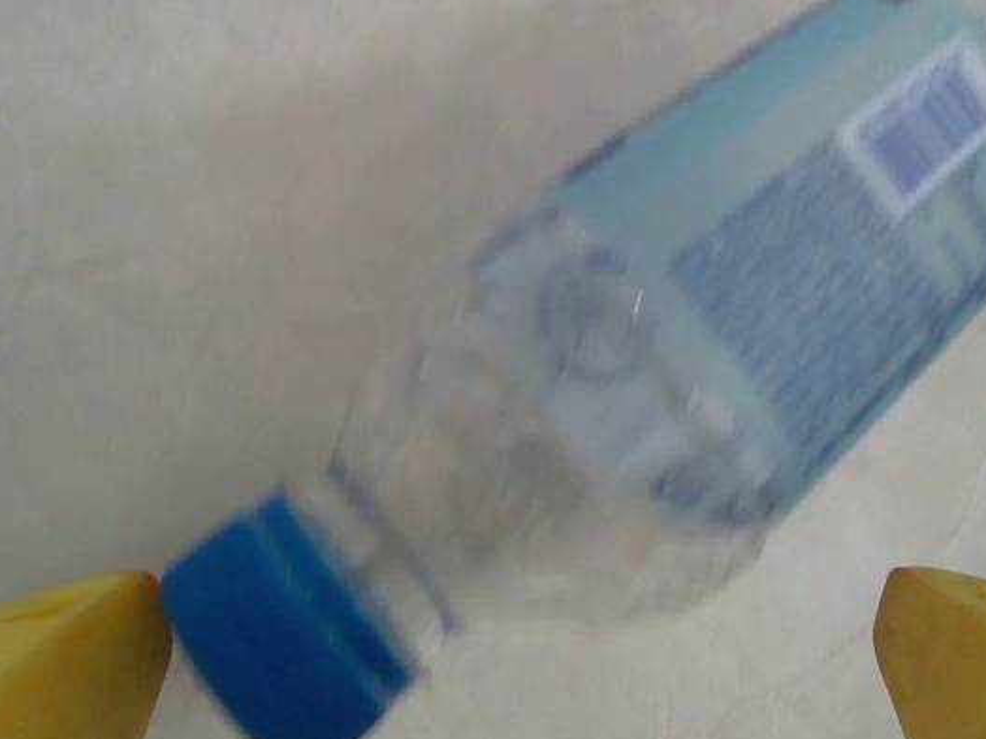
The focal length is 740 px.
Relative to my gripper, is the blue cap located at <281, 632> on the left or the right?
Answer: Left.
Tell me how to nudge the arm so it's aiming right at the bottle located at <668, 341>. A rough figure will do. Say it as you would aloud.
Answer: Right two centimetres and up three centimetres.
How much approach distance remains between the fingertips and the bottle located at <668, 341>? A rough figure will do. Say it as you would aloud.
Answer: One centimetre.
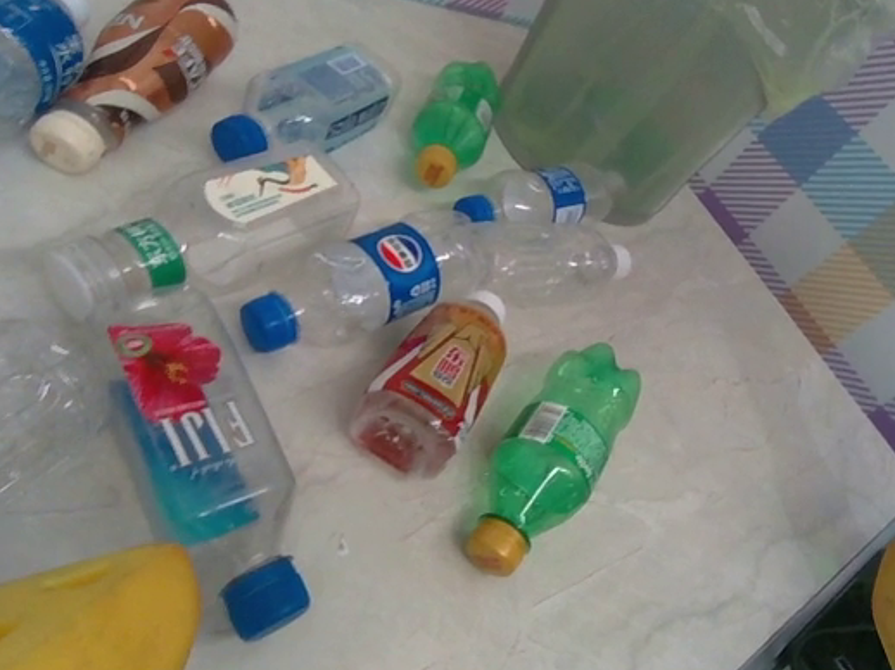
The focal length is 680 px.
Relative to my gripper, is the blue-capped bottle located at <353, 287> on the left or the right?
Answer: Left.
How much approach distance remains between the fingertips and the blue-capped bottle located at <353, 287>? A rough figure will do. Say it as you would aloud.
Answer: Twenty-eight centimetres.
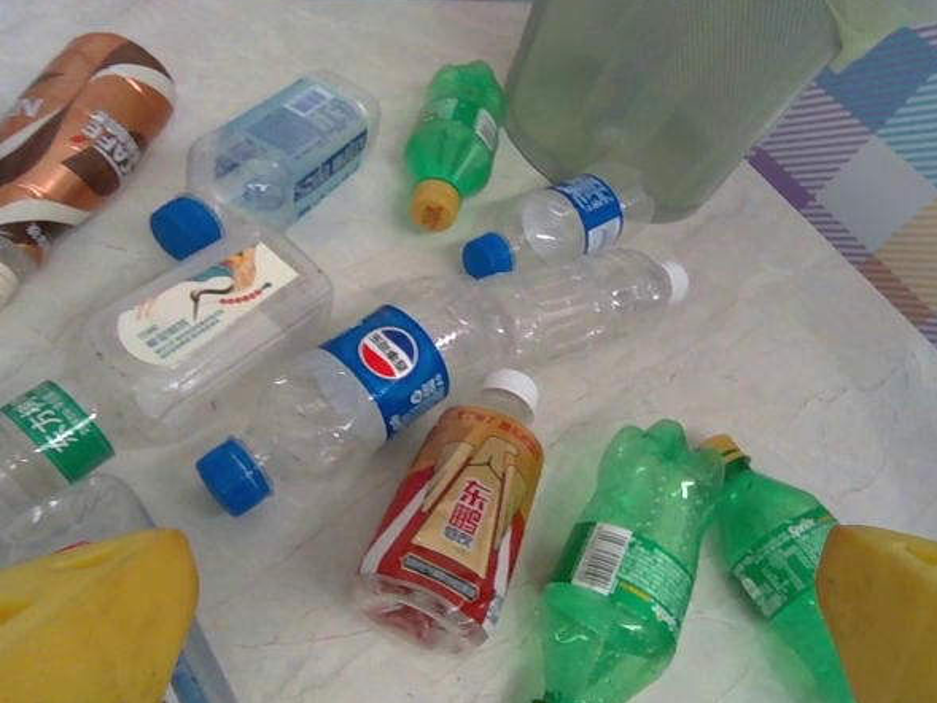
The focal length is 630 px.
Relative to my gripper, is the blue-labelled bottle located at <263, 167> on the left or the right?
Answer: Left.
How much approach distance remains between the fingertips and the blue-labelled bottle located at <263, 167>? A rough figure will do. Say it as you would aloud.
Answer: Twenty-seven centimetres.
